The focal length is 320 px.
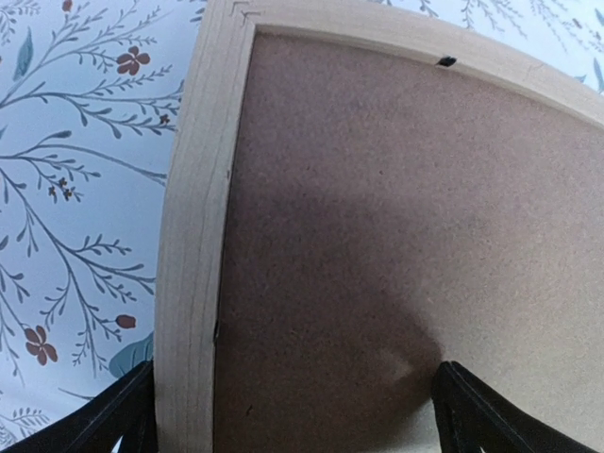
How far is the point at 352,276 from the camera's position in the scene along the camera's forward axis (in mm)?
96

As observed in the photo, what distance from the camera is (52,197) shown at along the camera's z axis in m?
0.104

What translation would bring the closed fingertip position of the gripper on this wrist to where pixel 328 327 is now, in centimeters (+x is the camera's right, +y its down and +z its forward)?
(0.9, -2.0, 0.1)

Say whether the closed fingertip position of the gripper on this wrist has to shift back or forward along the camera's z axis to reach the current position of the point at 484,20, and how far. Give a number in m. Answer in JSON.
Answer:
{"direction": "forward", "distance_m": 0.030}

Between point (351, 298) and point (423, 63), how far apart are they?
8.6cm

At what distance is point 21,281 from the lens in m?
0.101

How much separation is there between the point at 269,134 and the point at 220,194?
0.024 metres

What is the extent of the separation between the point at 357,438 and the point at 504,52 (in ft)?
0.533

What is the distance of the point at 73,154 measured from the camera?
0.105 metres

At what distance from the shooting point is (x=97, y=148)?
0.106 meters

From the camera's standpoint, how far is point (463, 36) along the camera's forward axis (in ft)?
0.330

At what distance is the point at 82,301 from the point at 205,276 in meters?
0.062

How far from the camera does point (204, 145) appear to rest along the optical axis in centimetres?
8.8

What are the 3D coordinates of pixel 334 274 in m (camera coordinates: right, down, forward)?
(0.011, 0.016, 0.095)

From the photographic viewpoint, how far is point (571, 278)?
0.107 m

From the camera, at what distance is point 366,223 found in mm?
97

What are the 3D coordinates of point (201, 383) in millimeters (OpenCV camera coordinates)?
(-29, 48, 85)

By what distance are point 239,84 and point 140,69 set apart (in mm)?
53

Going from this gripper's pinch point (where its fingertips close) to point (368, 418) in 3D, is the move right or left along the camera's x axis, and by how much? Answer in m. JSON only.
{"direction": "right", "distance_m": 0.024}

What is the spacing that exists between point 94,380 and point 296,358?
8.6cm

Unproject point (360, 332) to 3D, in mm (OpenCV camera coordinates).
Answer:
(19, 35, 96)

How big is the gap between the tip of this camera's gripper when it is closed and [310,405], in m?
0.009
